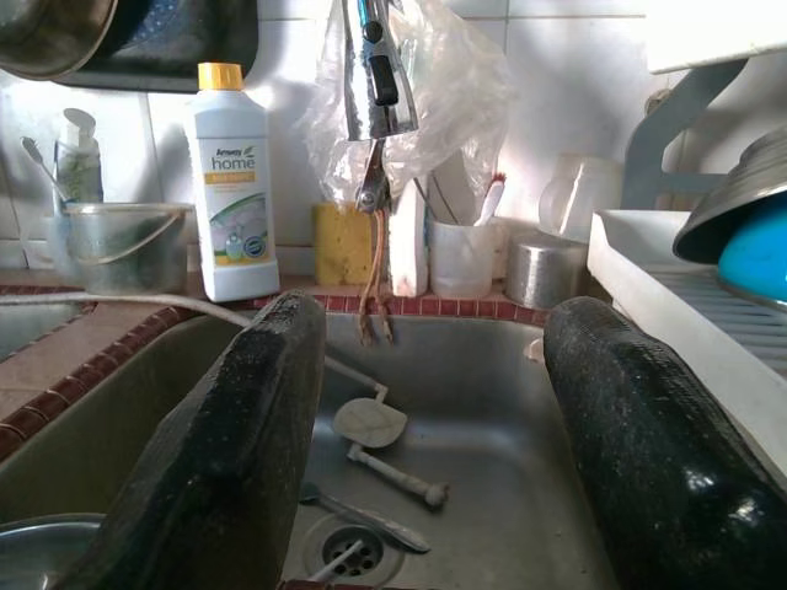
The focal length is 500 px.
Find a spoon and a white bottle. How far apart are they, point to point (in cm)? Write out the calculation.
Spoon: pixel (406, 535), depth ≈ 43.3 cm
White bottle: pixel (228, 123), depth ≈ 46.4 cm
Gap in the image plane ≈ 40.9 cm
Depth gap = 46.4 - 43.3 = 3.1 cm
Straight-line distance = sqrt(gap in the image plane^2 + depth gap^2) = sqrt(40.9^2 + 3.1^2) = 41.0 cm
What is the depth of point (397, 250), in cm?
51.9
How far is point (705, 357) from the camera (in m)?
0.27
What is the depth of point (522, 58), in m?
0.52
